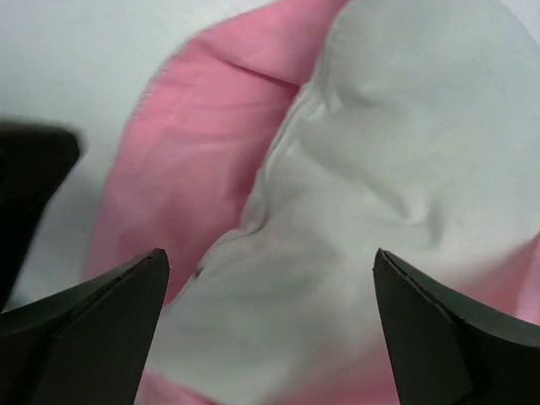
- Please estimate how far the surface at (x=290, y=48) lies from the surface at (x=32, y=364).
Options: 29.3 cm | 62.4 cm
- 29.3 cm
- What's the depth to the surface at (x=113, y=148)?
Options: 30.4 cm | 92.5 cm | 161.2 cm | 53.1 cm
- 30.4 cm
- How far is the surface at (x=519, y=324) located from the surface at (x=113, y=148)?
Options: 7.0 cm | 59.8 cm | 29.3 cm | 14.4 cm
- 29.3 cm
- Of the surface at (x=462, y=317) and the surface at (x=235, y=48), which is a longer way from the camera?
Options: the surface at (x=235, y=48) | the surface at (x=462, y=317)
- the surface at (x=235, y=48)
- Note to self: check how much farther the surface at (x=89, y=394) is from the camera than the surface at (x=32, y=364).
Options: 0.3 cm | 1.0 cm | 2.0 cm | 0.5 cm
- 2.0 cm
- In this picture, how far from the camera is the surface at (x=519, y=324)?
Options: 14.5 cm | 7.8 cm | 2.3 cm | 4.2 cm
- 7.8 cm
